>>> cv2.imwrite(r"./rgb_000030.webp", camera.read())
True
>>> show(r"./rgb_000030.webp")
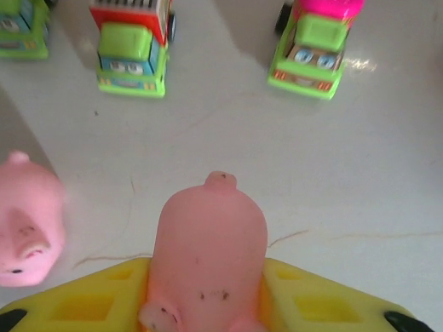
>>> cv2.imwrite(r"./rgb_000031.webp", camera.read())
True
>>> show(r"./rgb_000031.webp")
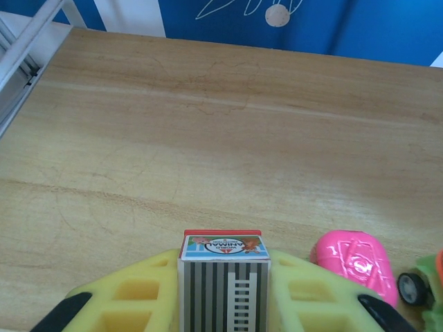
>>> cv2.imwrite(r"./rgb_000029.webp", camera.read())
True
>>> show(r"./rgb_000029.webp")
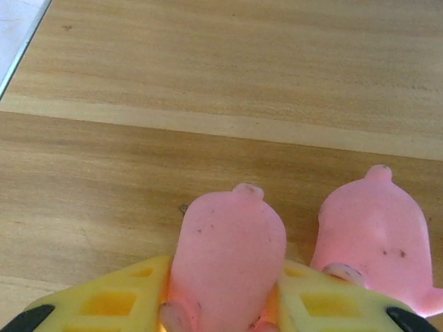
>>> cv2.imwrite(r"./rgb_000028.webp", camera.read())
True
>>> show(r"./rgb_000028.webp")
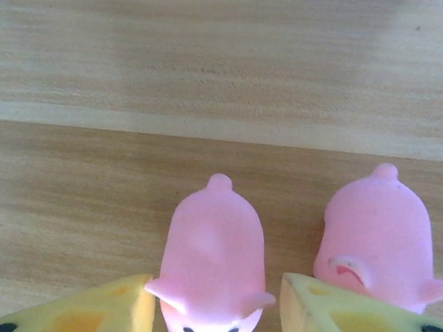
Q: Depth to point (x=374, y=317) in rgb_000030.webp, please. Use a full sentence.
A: The camera sees point (x=374, y=317) in rgb_000030.webp at a depth of 6.5 centimeters.
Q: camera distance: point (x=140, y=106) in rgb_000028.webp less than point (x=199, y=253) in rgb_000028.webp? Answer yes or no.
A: No
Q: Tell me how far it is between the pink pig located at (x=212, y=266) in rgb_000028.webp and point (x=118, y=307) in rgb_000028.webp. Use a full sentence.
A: The pink pig located at (x=212, y=266) in rgb_000028.webp and point (x=118, y=307) in rgb_000028.webp sit about 2.2 centimeters from each other.
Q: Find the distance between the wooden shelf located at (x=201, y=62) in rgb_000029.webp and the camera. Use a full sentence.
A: In camera coordinates, the wooden shelf located at (x=201, y=62) in rgb_000029.webp has a depth of 13.9 centimeters.
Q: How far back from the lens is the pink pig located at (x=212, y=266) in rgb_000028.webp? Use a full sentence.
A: Relative to the camera, the pink pig located at (x=212, y=266) in rgb_000028.webp sits at a depth of 7.7 centimeters.
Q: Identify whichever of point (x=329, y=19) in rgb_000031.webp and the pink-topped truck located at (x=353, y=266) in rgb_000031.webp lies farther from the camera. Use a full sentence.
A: From the camera's viewpoint, the farther of point (x=329, y=19) in rgb_000031.webp and the pink-topped truck located at (x=353, y=266) in rgb_000031.webp is point (x=329, y=19) in rgb_000031.webp.
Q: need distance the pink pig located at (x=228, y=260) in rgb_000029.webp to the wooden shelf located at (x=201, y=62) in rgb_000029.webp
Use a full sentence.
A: The actual distance between the pink pig located at (x=228, y=260) in rgb_000029.webp and the wooden shelf located at (x=201, y=62) in rgb_000029.webp is close to 9.2 centimeters.
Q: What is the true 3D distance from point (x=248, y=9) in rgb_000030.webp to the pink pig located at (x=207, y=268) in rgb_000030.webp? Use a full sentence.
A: The pink pig located at (x=207, y=268) in rgb_000030.webp lies at a distance from point (x=248, y=9) in rgb_000030.webp of about 13.1 centimeters.
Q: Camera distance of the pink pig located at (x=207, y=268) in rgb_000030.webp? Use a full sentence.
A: The camera sees the pink pig located at (x=207, y=268) in rgb_000030.webp at a depth of 7.9 centimeters.
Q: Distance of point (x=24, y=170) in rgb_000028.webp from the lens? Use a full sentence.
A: From where the picture was taken, point (x=24, y=170) in rgb_000028.webp is about 12.4 centimeters away.
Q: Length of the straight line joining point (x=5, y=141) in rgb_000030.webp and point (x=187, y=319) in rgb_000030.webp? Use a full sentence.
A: The straight-line distance between point (x=5, y=141) in rgb_000030.webp and point (x=187, y=319) in rgb_000030.webp is 12.0 centimeters.
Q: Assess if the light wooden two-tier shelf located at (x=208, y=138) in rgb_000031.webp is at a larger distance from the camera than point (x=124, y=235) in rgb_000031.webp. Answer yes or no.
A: Yes
